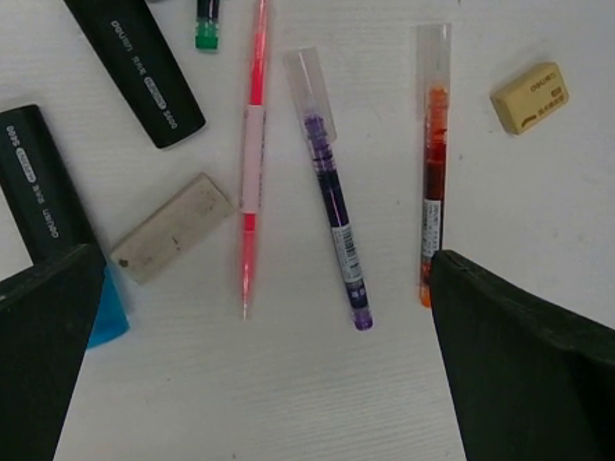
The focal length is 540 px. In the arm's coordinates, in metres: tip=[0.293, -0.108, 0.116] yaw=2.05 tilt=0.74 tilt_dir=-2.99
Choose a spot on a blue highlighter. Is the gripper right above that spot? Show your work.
Blue highlighter: pixel (28, 164)
Where the gripper would land: (213, 197)
Offset right in the image ≈ -0.073 m
Offset up in the image ≈ 0.016 m
Image right, in the arm's axes = (cos(yaw), sin(yaw)) = (cos(2.05), sin(2.05)) = (-0.461, 0.887)
Image up, in the arm's axes = (-sin(yaw), cos(yaw)) = (-0.887, -0.461)
Move = offset right × image right + offset up × image up = -0.073 × (-0.461, 0.887) + 0.016 × (-0.887, -0.461) = (0.019, -0.072) m
New position = tip + move = (0.293, -0.108) + (0.019, -0.072) = (0.312, -0.180) m
Length of the move = √(0.019² + (-0.072)²) = 0.074 m
Lined up (within 0.02 m)? 0.074 ≥ 0.02, so no
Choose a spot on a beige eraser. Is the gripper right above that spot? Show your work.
Beige eraser: pixel (535, 94)
Where the gripper would land: (213, 197)
Offset right in the image ≈ 0.155 m
Offset up in the image ≈ 0.044 m
Image right, in the arm's axes = (cos(yaw), sin(yaw)) = (cos(2.05), sin(2.05)) = (-0.461, 0.887)
Image up, in the arm's axes = (-sin(yaw), cos(yaw)) = (-0.887, -0.461)
Move = offset right × image right + offset up × image up = 0.155 × (-0.461, 0.887) + 0.044 × (-0.887, -0.461) = (-0.110, 0.117) m
New position = tip + move = (0.293, -0.108) + (-0.110, 0.117) = (0.183, 0.009) m
Length of the move = √((-0.110)² + 0.117²) = 0.161 m
Lined up (within 0.02 m)? 0.161 ≥ 0.02, so no
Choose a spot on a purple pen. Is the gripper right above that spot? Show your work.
Purple pen: pixel (302, 62)
Where the gripper would land: (213, 197)
Offset right in the image ≈ 0.042 m
Offset up in the image ≈ 0.057 m
Image right, in the arm's axes = (cos(yaw), sin(yaw)) = (cos(2.05), sin(2.05)) = (-0.461, 0.887)
Image up, in the arm's axes = (-sin(yaw), cos(yaw)) = (-0.887, -0.461)
Move = offset right × image right + offset up × image up = 0.042 × (-0.461, 0.887) + 0.057 × (-0.887, -0.461) = (-0.070, 0.011) m
New position = tip + move = (0.293, -0.108) + (-0.070, 0.011) = (0.223, -0.097) m
Length of the move = √((-0.070)² + 0.011²) = 0.071 m
Lined up (within 0.02 m)? 0.071 ≥ 0.02, so no
